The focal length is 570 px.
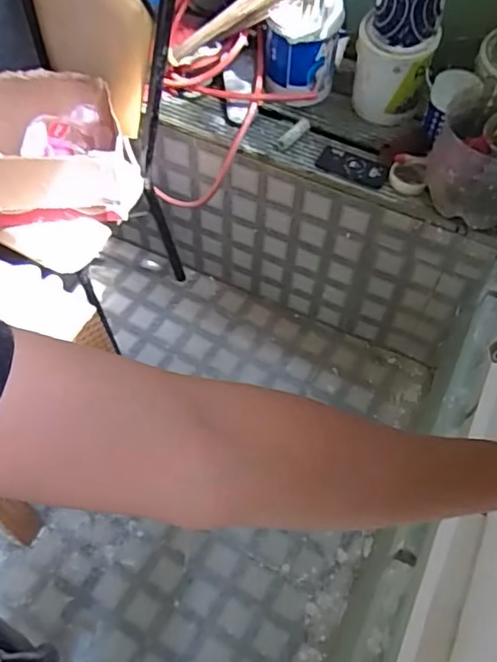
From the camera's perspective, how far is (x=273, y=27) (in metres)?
1.383

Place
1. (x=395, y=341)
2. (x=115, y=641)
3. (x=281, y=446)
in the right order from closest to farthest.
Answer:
(x=281, y=446) < (x=115, y=641) < (x=395, y=341)

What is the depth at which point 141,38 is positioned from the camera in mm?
1223

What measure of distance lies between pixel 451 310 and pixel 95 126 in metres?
0.981

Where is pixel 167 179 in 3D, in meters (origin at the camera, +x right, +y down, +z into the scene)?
(-0.219, -0.400, 1.611)

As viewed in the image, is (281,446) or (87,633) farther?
(87,633)

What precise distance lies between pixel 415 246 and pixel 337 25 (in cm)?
51.7

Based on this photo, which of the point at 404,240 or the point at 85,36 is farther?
the point at 404,240

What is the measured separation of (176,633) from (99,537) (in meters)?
0.306

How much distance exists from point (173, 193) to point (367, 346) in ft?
2.374

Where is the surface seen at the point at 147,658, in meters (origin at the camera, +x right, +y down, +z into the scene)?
(-0.236, 0.771, 1.255)

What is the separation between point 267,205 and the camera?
4.943 ft

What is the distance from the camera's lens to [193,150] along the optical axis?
4.920 feet

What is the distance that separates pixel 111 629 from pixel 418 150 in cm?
134.0

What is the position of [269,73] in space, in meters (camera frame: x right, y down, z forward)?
(0.055, -0.630, 1.497)

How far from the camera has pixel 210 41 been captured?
1466 millimetres

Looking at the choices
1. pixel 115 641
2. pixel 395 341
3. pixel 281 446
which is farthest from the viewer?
pixel 395 341

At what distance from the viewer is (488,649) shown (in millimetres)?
568

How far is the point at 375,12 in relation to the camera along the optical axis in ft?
4.279

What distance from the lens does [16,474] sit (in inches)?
10.02

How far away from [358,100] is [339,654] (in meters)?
1.353

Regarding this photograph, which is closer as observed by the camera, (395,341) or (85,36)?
(85,36)

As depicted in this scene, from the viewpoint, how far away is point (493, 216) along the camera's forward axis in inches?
48.72
